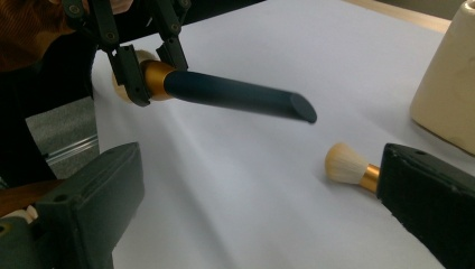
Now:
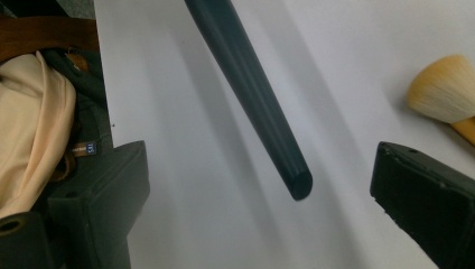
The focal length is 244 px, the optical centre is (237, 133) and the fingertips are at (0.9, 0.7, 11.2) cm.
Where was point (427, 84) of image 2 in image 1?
[330, 160]
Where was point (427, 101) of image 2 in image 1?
[336, 171]
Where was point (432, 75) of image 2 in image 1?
[331, 154]
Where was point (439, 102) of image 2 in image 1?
[342, 169]
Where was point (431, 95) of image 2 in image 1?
[335, 166]
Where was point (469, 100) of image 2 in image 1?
[356, 164]
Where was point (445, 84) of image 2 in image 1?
[338, 157]
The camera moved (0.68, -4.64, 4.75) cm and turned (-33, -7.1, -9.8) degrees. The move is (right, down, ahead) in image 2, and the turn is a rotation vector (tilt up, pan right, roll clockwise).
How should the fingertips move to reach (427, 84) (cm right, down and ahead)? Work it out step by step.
Same point in image 1: (330, 160)
Lens distortion: small
Without the rotation = (330, 160) rotated by (33, 7.1, 9.8) degrees = (384, 30)
Disparity in y = 30 − 84 = -54 px
Pixels from centre = 30 − 133 = -103 px
Depth = (focal length × move down − pixels from centre × move ahead) ÷ disparity = (244 × (-4.64) − (-103) × 4.75) ÷ (-54) = (-1132.16 − (-489.25)) ÷ (-54) = -642.91 ÷ (-54) = 11.9 cm
Right of the camera = (x − centre x) × depth ÷ focal length = (427 − 237) × 11.9 ÷ 244 = 9.3 cm
Down from the camera = (y − centre y) × depth ÷ focal length = (84 − 133) × 11.9 ÷ 244 = -2.4 cm
From the fingertips = (right, down, depth) − fingertips = (9.3, -2.4, 11.9) − (0.9, 0.7, 11.2) = (8.4, -3.1, 0.7) cm
Between the fingers? no
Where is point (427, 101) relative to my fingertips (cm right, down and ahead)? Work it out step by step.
Same point in image 1: (336, 171)
Lens distortion: small
Without the rotation = (336, 171) rotated by (33, 7.1, 9.8) degrees = (385, 45)
Disparity in y = 45 − 101 = -56 px
Pixels from centre = 45 − 133 = -88 px
Depth = (focal length × move down − pixels from centre × move ahead) ÷ disparity = (244 × (-4.64) − (-88) × 4.75) ÷ (-56) = (-1132.16 − (-418)) ÷ (-56) = -714.16 ÷ (-56) = 12.8 cm
Right of the camera = (x − centre x) × depth ÷ focal length = (427 − 237) × 12.8 ÷ 244 = 10.0 cm
Down from the camera = (y − centre y) × depth ÷ focal length = (101 − 133) × 12.8 ÷ 244 = -1.7 cm
From the fingertips = (right, down, depth) − fingertips = (10.0, -1.7, 12.8) − (0.9, 0.7, 11.2) = (9.1, -2.4, 1.6) cm
Between the fingers? no
